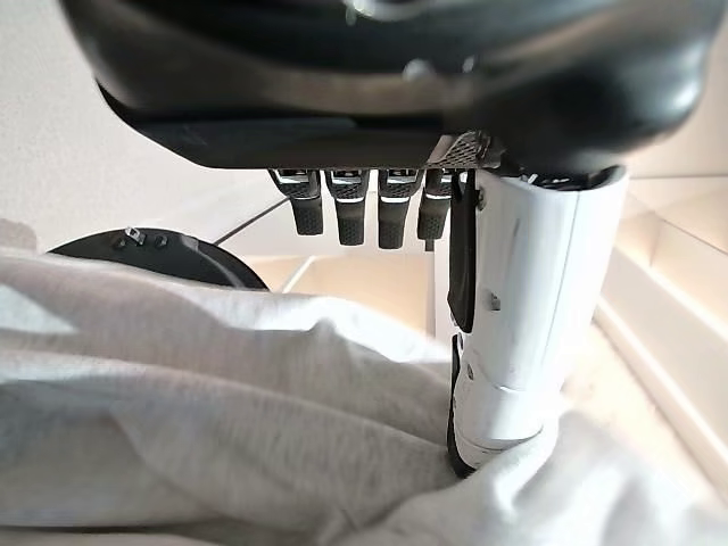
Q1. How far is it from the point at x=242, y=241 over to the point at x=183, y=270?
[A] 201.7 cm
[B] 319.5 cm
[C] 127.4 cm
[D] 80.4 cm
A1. [D] 80.4 cm

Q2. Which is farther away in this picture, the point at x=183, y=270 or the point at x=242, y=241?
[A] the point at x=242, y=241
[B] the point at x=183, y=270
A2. [A] the point at x=242, y=241

